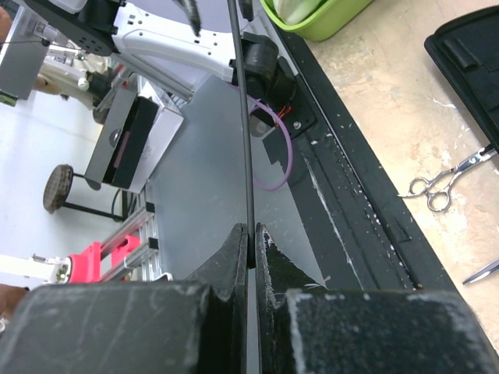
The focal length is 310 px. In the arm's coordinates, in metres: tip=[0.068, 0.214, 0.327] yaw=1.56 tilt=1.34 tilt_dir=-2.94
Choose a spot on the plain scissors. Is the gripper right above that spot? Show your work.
Plain scissors: pixel (487, 152)
Spot straight below the gripper: (427, 279)
Gap right in the picture ≈ 0.093 m
Gap up in the picture ≈ 0.141 m
Picture right, in the arm's axes = (cos(yaw), sin(yaw)) = (cos(1.56), sin(1.56)) = (0.011, 1.000)
Picture up, in the arm's axes = (-sin(yaw), cos(yaw)) = (-1.000, 0.011)
Move = gap right × picture right + gap up × picture up = 0.093 × (0.011, 1.000) + 0.141 × (-1.000, 0.011) = (-0.140, 0.095) m
Goal = tip + move = (0.068, 0.214) + (-0.140, 0.095) = (-0.072, 0.309) m
Length of the move = √((-0.140)² + 0.095²) = 0.169 m
Lined up (within 0.02 m)? 0.169 ≥ 0.02, so no
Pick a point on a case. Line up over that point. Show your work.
Case: pixel (463, 50)
Spot straight below the gripper: (427, 279)
Gap right in the picture ≈ 0.101 m
Gap up in the picture ≈ 0.269 m
Picture right, in the arm's axes = (cos(yaw), sin(yaw)) = (cos(1.56), sin(1.56)) = (0.011, 1.000)
Picture up, in the arm's axes = (-sin(yaw), cos(yaw)) = (-1.000, 0.011)
Move = gap right × picture right + gap up × picture up = 0.101 × (0.011, 1.000) + 0.269 × (-1.000, 0.011) = (-0.268, 0.104) m
Goal = tip + move = (0.068, 0.214) + (-0.268, 0.104) = (-0.200, 0.318) m
Length of the move = √((-0.268)² + 0.104²) = 0.287 m
Lined up before the move (within 0.02 m)? 0.287 ≥ 0.02, so no
